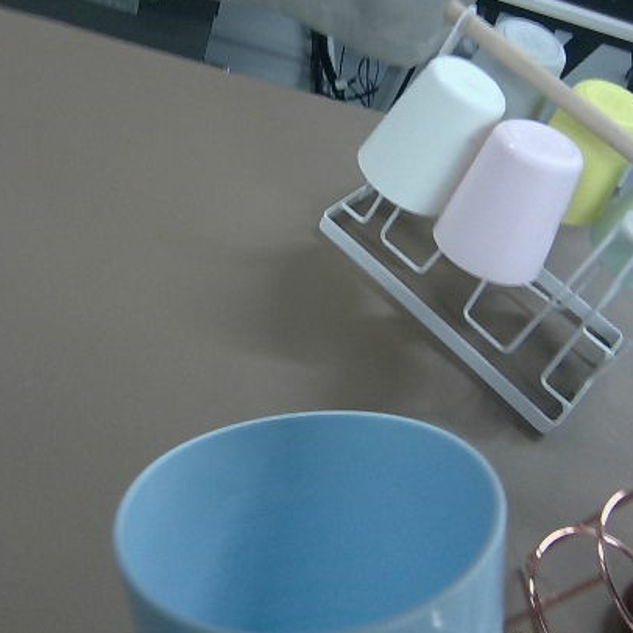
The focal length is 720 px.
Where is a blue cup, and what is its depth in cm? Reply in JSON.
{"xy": [332, 530], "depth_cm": 18.7}
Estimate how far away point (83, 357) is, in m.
0.450
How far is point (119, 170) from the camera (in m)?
0.558
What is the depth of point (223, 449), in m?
0.185
